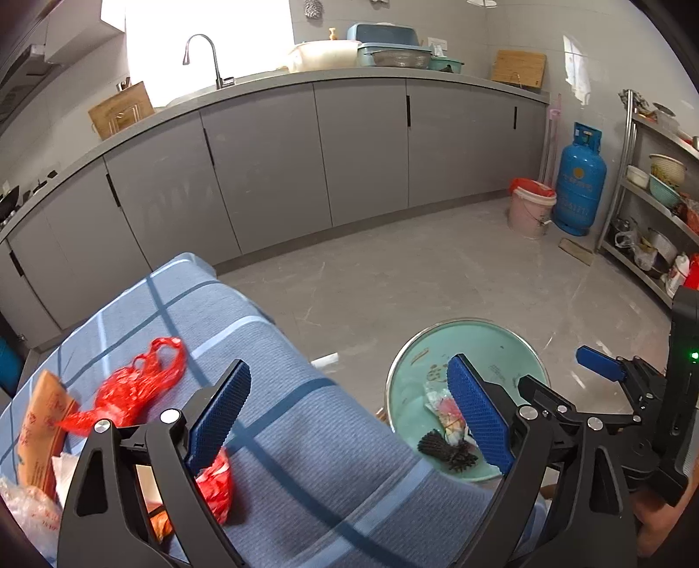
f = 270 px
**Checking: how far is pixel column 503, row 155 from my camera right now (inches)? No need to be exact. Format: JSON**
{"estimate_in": 51}

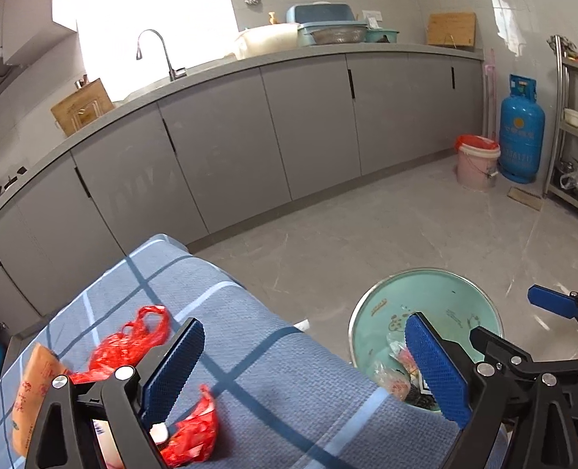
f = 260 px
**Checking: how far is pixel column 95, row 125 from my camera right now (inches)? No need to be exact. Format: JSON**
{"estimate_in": 29}

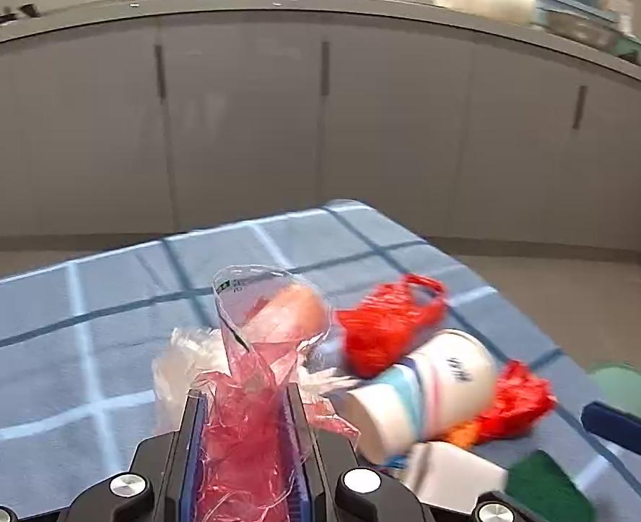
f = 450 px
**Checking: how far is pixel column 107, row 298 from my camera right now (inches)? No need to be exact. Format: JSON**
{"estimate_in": 15}

